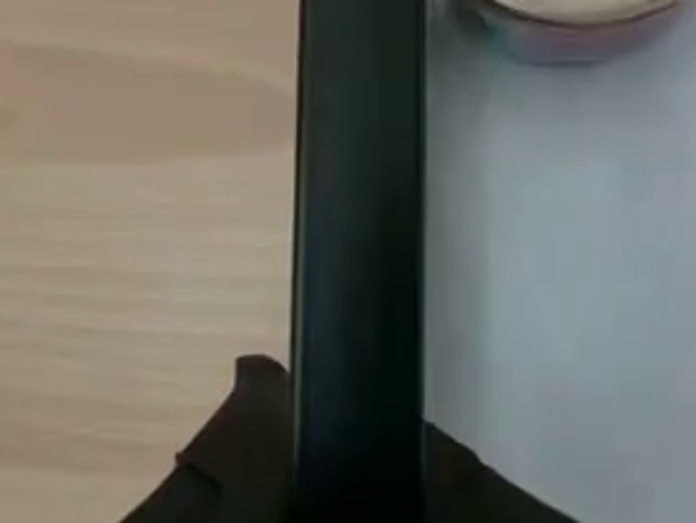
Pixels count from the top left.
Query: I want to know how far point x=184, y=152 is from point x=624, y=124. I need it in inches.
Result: Measured in 3D, the distance from point x=184, y=152 to point x=624, y=124 is 5.4 in.
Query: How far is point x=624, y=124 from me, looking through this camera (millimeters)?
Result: The distance between the lens and point x=624, y=124 is 264 mm.
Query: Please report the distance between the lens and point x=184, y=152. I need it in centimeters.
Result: The depth of point x=184, y=152 is 21.2 cm.
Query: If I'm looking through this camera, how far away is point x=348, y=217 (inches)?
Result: The z-distance from the camera to point x=348, y=217 is 2.7 in.
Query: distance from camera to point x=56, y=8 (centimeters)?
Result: The estimated depth of point x=56, y=8 from the camera is 22.5 cm.
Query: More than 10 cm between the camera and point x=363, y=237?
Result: No
